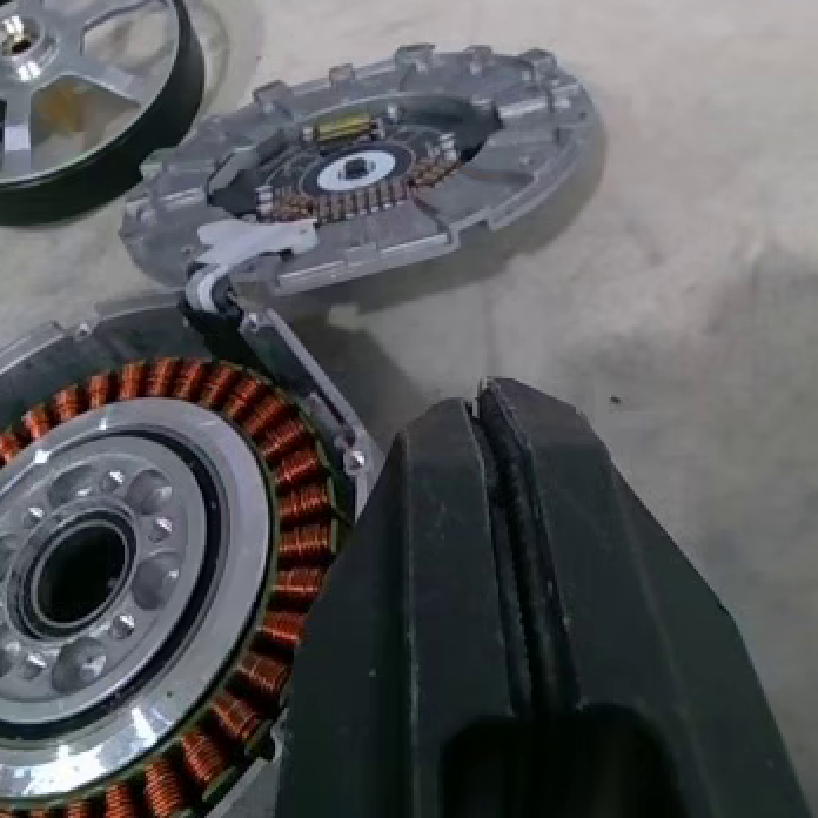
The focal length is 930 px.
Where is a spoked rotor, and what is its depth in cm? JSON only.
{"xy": [43, 78], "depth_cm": 23.1}
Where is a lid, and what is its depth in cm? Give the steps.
Position in the image: (370, 196)
Edges: (123, 234), (590, 106)
Size in the image = √((590 − 123)² + (234 − 106)²) = 484 px
Real size ≈ 8.6 cm
Distance = focal length × real size ÷ size in the image = 930 × 8.6 ÷ 484 = 16.5 cm
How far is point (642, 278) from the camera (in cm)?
15.3
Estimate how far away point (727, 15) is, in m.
0.18
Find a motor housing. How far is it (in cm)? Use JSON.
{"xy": [78, 600], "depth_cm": 13.2}
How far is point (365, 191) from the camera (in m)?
0.17
